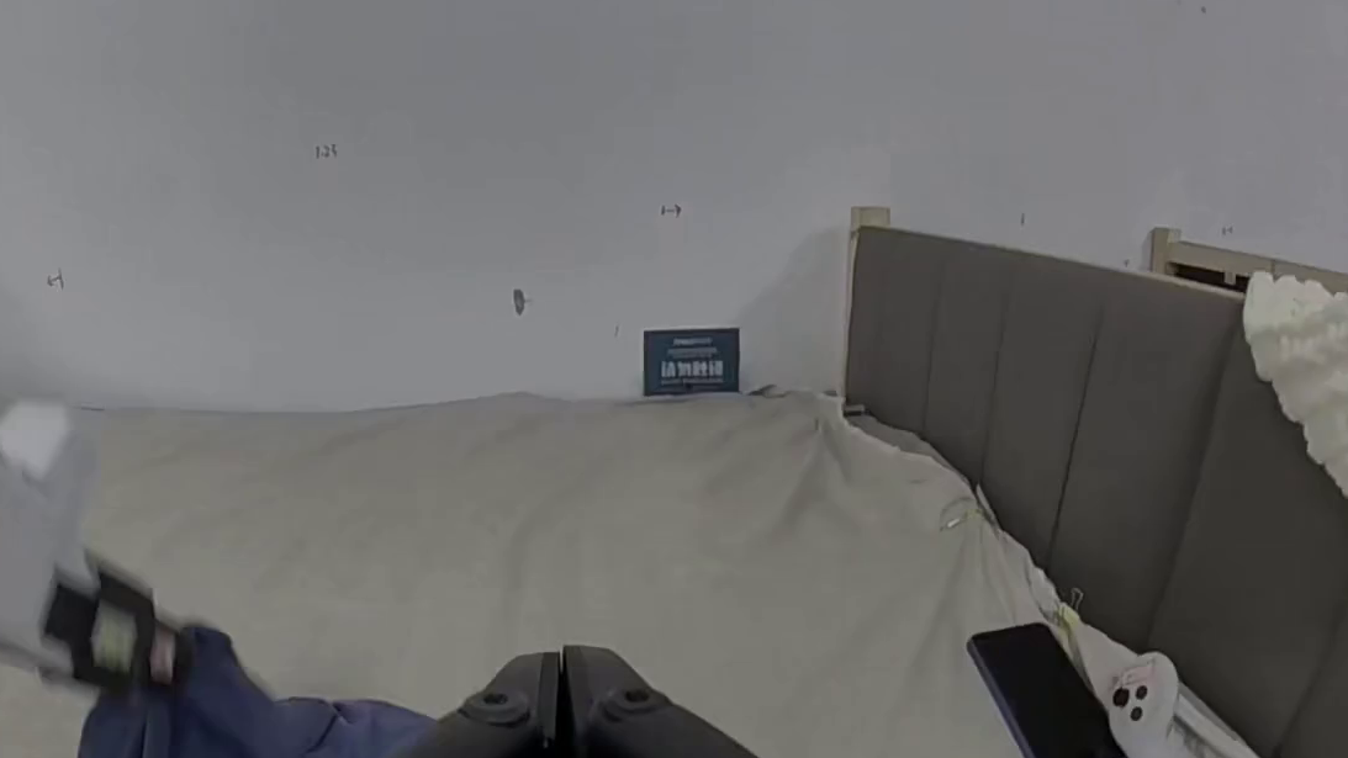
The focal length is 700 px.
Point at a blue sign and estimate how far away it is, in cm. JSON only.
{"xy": [677, 361], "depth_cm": 126.0}
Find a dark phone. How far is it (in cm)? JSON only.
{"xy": [1039, 689], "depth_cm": 41.6}
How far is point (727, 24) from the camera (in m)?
1.13
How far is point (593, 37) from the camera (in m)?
1.13
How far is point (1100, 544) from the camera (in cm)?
48.8
